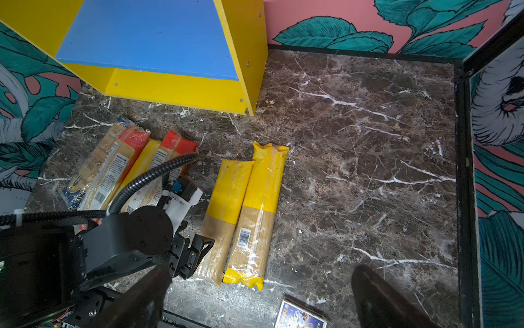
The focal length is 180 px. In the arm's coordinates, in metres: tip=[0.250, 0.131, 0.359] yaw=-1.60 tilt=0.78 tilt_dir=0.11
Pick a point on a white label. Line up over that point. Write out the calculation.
White label: pixel (244, 235)
Where the gripper would land: (280, 241)
Offset right in the picture ~ -0.078 m
Offset up in the picture ~ 0.013 m
Picture right, in the arm's axes = (cos(yaw), sin(yaw)) = (cos(-1.60), sin(-1.60)) = (-0.029, -1.000)
Picture up, in the arm's axes = (-sin(yaw), cos(yaw)) = (1.000, -0.029)
Move = offset right * picture right + offset up * picture up = -0.078 * (-0.029, -1.000) + 0.013 * (1.000, -0.029) = (0.015, 0.078) m
Target = tip + move = (0.250, 0.131) + (0.015, 0.078) = (0.265, 0.209) m
Distance to move = sqrt(0.015**2 + 0.078**2) = 0.079 m
Lined up before the move (within 0.02 m)? 0.079 >= 0.02, so no
